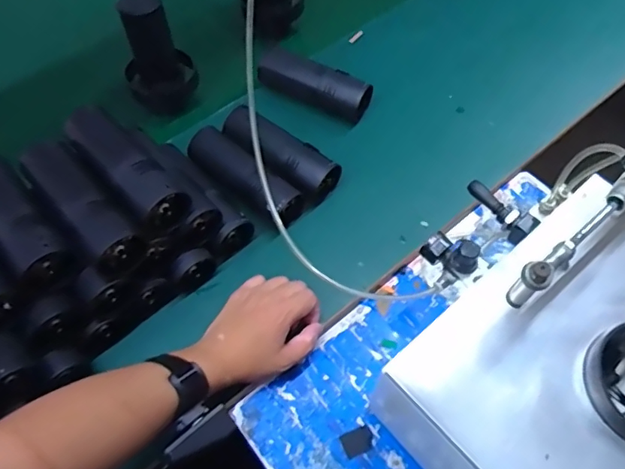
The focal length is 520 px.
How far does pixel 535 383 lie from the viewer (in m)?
0.417

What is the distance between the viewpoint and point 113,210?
1.695ft

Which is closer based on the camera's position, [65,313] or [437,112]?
[65,313]

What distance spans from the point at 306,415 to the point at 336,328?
0.105m

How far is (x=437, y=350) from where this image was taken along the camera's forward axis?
0.444 m

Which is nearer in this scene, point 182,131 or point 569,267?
point 569,267

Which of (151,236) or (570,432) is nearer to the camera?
(570,432)

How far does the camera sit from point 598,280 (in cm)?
46.7

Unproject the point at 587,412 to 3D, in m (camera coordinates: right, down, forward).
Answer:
(0.216, 0.140, 0.406)

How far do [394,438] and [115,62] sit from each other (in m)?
0.668

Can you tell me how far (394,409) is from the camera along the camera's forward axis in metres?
0.559

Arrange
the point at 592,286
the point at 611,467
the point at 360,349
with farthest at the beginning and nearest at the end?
the point at 360,349
the point at 592,286
the point at 611,467

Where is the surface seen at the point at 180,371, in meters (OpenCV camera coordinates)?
(-0.122, 0.127, 0.479)

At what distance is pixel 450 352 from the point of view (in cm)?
44.2

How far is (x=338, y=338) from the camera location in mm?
606

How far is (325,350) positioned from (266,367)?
0.285 feet

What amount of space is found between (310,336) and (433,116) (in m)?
0.375

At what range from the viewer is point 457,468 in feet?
1.715

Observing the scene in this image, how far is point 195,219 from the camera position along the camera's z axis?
0.554 meters

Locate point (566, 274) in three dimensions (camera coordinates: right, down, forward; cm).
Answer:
(22.9, 3.6, 46.6)

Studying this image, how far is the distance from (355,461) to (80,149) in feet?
1.471

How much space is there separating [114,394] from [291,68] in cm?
47.1

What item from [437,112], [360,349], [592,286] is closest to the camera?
[592,286]
